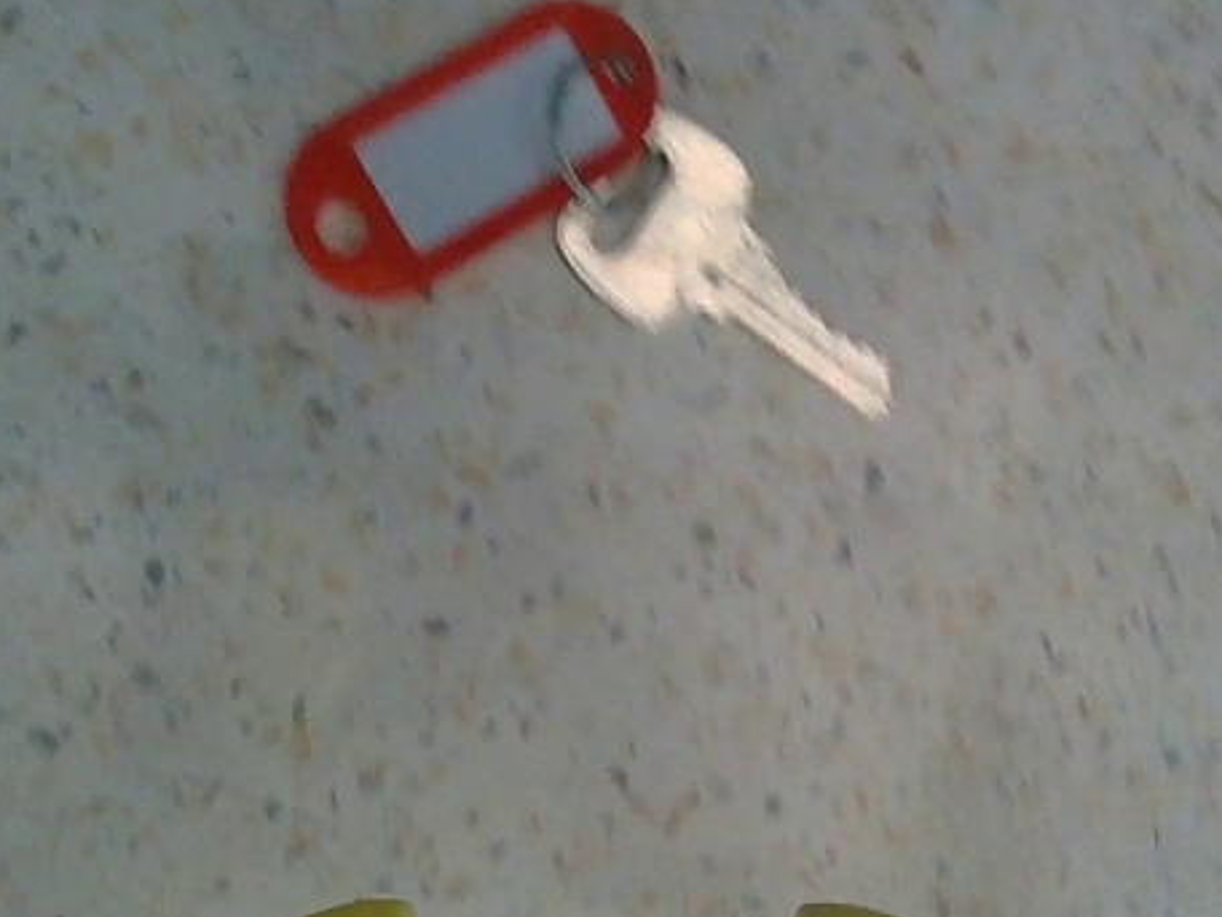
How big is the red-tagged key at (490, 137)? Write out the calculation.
True size ≈ 4.9 cm
Edge pixels: (301, 251), (643, 46)
Size in the image = √((643 - 301)² + (251 - 46)²) = 399 px
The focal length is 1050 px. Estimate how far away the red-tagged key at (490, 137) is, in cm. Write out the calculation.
Distance = focal length × true size / size in the image = 1050 × 4.9 / 399 = 12.9 cm
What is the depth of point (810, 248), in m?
0.141
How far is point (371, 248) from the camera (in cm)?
12.6
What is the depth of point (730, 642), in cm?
15.2
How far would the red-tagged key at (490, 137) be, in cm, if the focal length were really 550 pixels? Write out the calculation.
Distance = focal length × true size / size in the image = 550 × 4.9 / 399 = 6.8 cm
